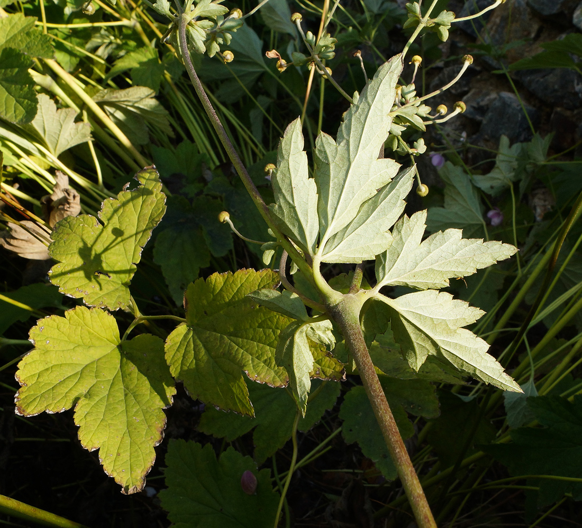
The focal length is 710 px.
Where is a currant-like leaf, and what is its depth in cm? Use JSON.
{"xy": [356, 154], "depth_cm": 28.3}
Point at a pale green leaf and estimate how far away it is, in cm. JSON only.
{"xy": [99, 388], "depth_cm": 33.8}
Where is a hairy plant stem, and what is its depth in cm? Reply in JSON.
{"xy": [231, 148], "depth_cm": 30.1}
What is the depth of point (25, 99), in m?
0.415
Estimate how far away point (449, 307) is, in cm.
28.9
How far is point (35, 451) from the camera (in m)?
0.458
